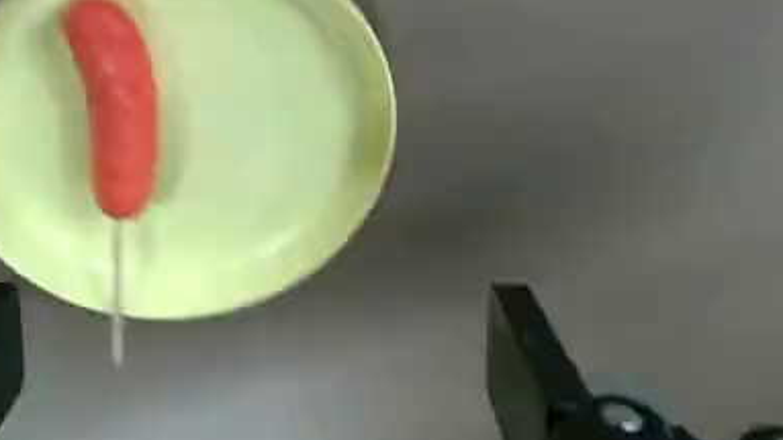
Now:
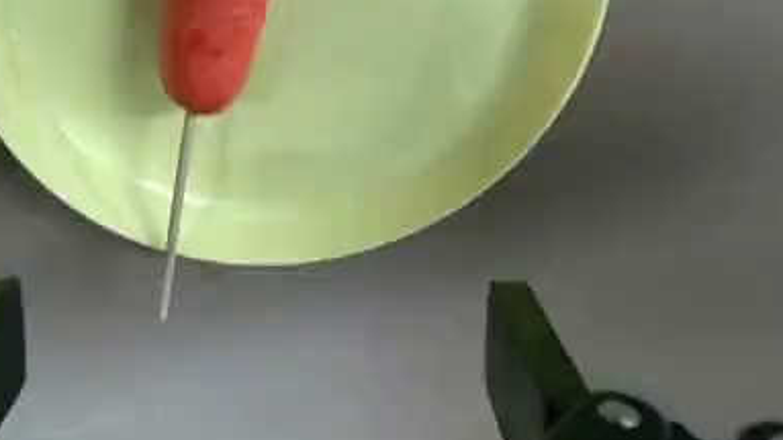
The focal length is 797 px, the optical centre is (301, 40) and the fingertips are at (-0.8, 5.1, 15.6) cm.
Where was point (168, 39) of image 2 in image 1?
[94, 173]
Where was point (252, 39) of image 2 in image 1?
[149, 171]
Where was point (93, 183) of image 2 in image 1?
[56, 269]
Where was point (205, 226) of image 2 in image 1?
[141, 293]
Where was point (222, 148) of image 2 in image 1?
[147, 237]
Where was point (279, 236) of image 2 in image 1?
[195, 296]
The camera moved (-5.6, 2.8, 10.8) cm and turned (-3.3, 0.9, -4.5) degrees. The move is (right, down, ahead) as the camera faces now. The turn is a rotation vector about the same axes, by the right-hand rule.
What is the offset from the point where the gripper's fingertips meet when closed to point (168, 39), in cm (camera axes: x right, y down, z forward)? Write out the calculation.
In image 1: (94, 173)
Lens distortion: small
Without the rotation = (94, 173) rotated by (3.3, -0.9, 4.5) degrees = (74, 110)
Disparity in x = 74 - 168 = -94 px
Pixels from centre = 74 - 301 = -227 px
Depth = (focal length * move right - pixels from centre * move ahead) / disparity = (797 * (-5.6) - (-227) * 10.8) / (-94) = (-4463.2 - (-2451.6)) / (-94) = -2011.6 / (-94) = 21.4 cm
Right of the camera = (x - centre x) * depth / focal length = (168 - 301) * 21.4 / 797 = -3.6 cm
Down from the camera = (y - centre y) * depth / focal length = (39 - 40) * 21.4 / 797 = 0.0 cm
From the fingertips = (right, down, depth) - fingertips = (-3.6, 0.0, 21.4) - (-0.8, 5.1, 15.6) = (-2.8, -5.1, 5.8) cm
Between the fingers? no
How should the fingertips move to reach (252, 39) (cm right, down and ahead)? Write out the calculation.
In image 1: (149, 171)
Lens distortion: small
Without the rotation = (149, 171) rotated by (3.3, -0.9, 4.5) degrees = (129, 112)
Disparity in x = 129 - 252 = -123 px
Pixels from centre = 129 - 301 = -172 px
Depth = (focal length * move right - pixels from centre * move ahead) / disparity = (797 * (-5.6) - (-172) * 10.8) / (-123) = (-4463.2 - (-1857.6)) / (-123) = -2605.6 / (-123) = 21.2 cm
Right of the camera = (x - centre x) * depth / focal length = (252 - 301) * 21.2 / 797 = -1.3 cm
Down from the camera = (y - centre y) * depth / focal length = (39 - 40) * 21.2 / 797 = 0.0 cm
From the fingertips = (right, down, depth) - fingertips = (-1.3, 0.0, 21.2) - (-0.8, 5.1, 15.6) = (-0.5, -5.1, 5.6) cm
Between the fingers? no
